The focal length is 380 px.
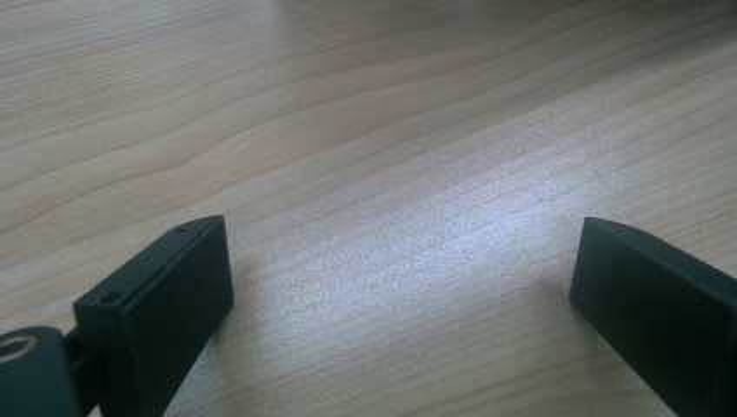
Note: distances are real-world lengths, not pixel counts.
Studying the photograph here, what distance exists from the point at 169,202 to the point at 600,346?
5.94 inches

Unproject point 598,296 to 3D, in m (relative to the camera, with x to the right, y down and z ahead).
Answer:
(0.054, 0.020, 0.088)

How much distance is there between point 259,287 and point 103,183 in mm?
75

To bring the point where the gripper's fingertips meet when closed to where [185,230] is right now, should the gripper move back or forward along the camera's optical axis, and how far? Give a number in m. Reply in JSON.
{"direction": "back", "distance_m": 0.027}

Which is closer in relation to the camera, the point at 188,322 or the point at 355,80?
the point at 188,322

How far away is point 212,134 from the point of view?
151 millimetres

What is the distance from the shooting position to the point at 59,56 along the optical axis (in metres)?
0.171

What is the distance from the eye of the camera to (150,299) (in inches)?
2.51

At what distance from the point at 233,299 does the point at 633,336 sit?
0.337 ft

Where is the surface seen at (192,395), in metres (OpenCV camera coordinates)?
(-0.044, 0.046, 0.093)

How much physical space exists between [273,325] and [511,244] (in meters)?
0.083

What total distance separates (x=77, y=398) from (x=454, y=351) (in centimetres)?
9.2

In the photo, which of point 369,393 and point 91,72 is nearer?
point 369,393

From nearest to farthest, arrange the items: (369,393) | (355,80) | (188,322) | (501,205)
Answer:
1. (188,322)
2. (369,393)
3. (501,205)
4. (355,80)

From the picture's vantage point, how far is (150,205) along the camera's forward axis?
0.135m

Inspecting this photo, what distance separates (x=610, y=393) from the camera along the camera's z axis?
10.8 centimetres

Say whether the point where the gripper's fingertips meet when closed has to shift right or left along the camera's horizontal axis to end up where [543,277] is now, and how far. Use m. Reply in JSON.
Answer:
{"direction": "right", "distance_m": 0.048}

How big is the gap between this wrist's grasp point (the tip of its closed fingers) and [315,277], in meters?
0.032

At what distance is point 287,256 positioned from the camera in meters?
0.127

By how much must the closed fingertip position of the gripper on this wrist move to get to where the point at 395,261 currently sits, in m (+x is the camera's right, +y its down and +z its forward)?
(0.000, 0.010, 0.013)

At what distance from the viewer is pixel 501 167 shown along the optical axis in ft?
0.475

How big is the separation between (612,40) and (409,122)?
114 millimetres

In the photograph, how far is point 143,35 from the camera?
178mm

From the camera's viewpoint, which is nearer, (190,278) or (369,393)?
(190,278)

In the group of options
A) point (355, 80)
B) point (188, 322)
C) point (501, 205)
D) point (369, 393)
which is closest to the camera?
point (188, 322)

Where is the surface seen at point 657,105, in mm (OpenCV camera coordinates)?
(125, -45, 161)

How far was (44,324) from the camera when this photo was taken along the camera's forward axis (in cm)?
11.6
